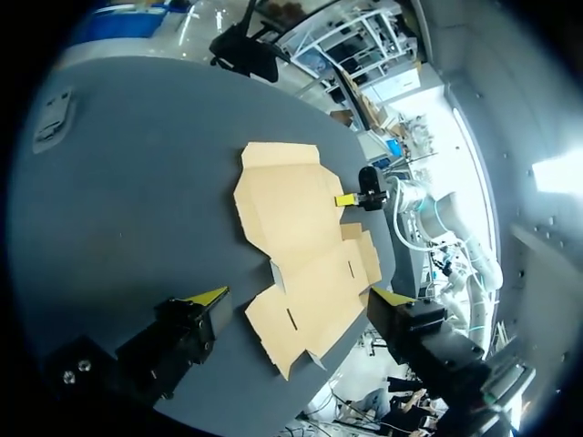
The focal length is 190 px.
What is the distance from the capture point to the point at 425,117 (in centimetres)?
343.6

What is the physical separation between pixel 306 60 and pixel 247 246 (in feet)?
10.232

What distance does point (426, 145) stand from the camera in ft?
11.836

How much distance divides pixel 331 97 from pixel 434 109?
9.209 feet

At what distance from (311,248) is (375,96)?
424.2 centimetres

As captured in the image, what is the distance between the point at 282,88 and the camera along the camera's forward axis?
1.850 meters

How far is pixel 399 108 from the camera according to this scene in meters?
3.585

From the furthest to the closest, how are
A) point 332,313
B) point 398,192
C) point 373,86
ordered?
point 373,86, point 398,192, point 332,313

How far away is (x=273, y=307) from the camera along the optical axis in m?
0.267

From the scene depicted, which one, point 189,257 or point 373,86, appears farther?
point 373,86

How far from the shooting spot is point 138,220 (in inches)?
6.10

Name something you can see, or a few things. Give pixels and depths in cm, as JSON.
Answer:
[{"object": "box", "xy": [291, 228], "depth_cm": 34.0}]

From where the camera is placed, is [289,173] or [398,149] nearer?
[289,173]

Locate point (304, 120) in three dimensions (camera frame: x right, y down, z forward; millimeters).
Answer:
(14, -292, 480)

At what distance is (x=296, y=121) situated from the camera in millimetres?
446

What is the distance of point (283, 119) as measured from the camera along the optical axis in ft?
1.327

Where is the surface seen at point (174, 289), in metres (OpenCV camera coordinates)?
(-0.139, 0.072, 0.171)

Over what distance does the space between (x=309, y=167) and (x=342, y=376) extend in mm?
2061
